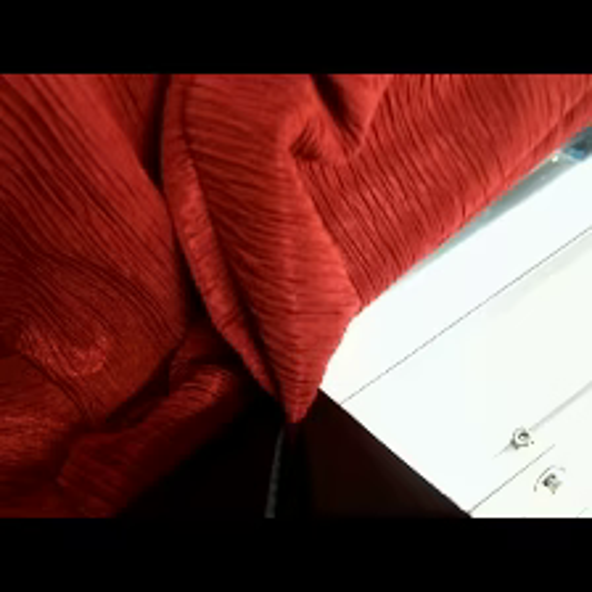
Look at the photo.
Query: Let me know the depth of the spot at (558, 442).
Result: 327 mm.
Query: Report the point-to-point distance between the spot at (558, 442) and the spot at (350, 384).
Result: 144 mm.
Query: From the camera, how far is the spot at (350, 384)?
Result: 251 mm.
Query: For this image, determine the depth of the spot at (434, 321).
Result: 255 mm.
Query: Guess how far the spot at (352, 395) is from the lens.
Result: 254 mm.
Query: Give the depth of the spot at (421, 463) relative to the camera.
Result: 291 mm.
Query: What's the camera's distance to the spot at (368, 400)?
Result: 257 mm.
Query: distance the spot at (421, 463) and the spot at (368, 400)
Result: 57 mm.
